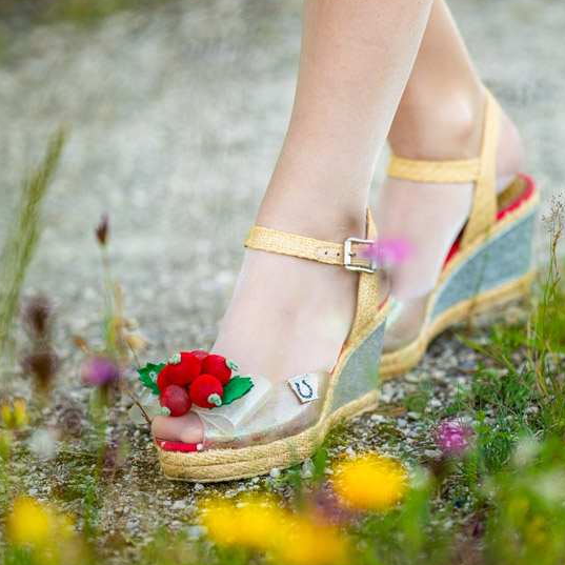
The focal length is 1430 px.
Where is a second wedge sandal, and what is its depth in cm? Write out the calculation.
Pixel: (263, 405)
Edges: (168, 478), (378, 278)
Size in pixels = √((378 − 168)² + (478 − 278)²) = 290 px
Actual size ≈ 20.7 cm
Depth = focal length × actual size ÷ size in pixels = 1430 × 20.7 ÷ 290 = 102.1 cm
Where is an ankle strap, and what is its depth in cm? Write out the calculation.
Pixel: (464, 173)
Edges: (460, 245), (487, 89)
Size in pixels = √((487 − 460)² + (245 − 89)²) = 158 px
Actual size ≈ 13.3 cm
Depth = focal length × actual size ÷ size in pixels = 1430 × 13.3 ÷ 158 = 120.4 cm
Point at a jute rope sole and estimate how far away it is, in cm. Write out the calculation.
Pixel: (261, 451)
Edges: (163, 473), (374, 406)
Size in pixels = √((374 − 163)² + (473 − 406)²) = 221 px
Actual size ≈ 15.6 cm
Depth = focal length × actual size ÷ size in pixels = 1430 × 15.6 ÷ 221 = 100.9 cm
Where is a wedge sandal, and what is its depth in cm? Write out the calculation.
Pixel: (475, 251)
Edges: (395, 377), (500, 109)
Size in pixels = √((500 − 395)² + (377 − 109)²) = 288 px
Actual size ≈ 24.5 cm
Depth = focal length × actual size ÷ size in pixels = 1430 × 24.5 ÷ 288 = 121.6 cm
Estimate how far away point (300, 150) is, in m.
1.027
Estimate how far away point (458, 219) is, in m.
1.189
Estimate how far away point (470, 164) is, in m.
1.189
